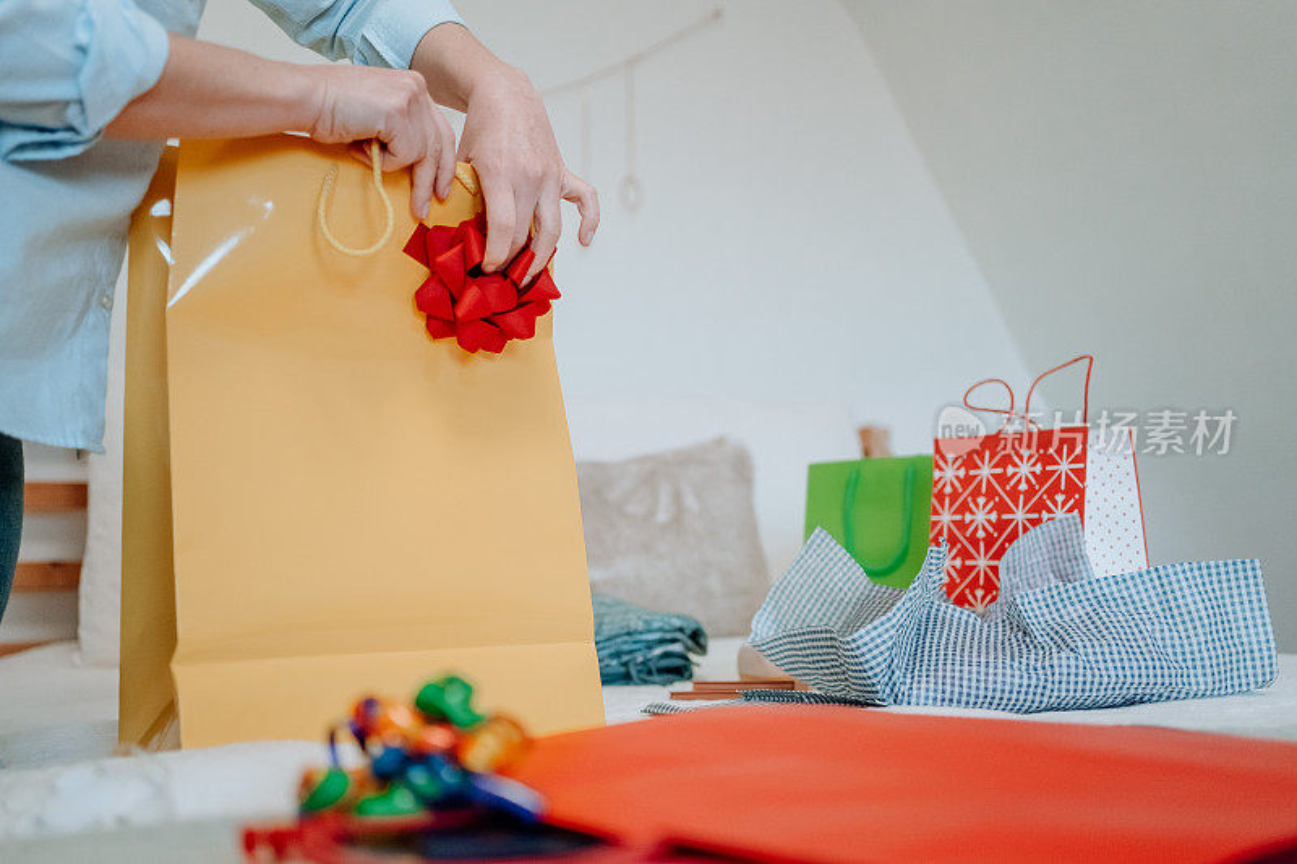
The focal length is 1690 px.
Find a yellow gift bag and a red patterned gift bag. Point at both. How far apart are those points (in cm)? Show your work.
Yellow gift bag: pixel (329, 467), depth ≈ 118.4 cm
Red patterned gift bag: pixel (1035, 491), depth ≈ 161.2 cm
Gap across the image ≈ 59.2 cm
Depth gap = 161.2 - 118.4 = 42.8 cm
Distance = sqrt(gap across the image^2 + depth gap^2) = sqrt(59.2^2 + 42.8^2) = 73.1 cm
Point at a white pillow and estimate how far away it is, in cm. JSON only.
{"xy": [743, 425], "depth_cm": 244.9}
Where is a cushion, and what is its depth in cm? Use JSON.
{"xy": [676, 534], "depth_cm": 219.1}
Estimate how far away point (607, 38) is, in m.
2.57
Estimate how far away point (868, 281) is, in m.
2.80
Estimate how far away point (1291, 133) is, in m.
2.03
